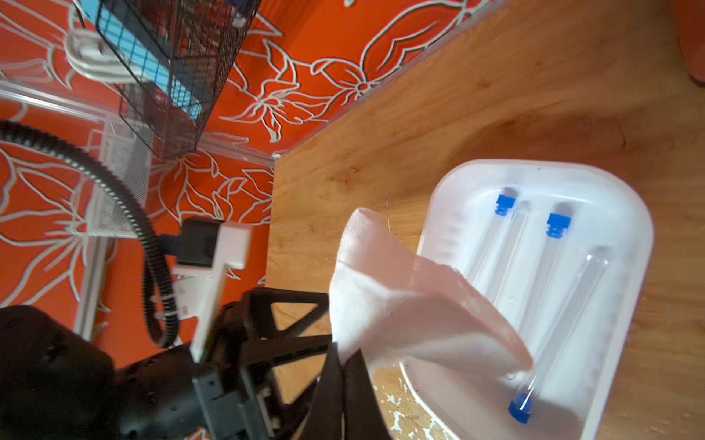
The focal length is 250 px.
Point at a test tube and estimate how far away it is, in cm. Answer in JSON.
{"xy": [593, 268], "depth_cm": 21.4}
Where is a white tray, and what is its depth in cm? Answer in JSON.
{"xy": [466, 402], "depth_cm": 26.9}
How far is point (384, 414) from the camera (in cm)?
38.1
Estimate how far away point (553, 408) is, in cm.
22.6
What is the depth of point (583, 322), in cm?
21.5
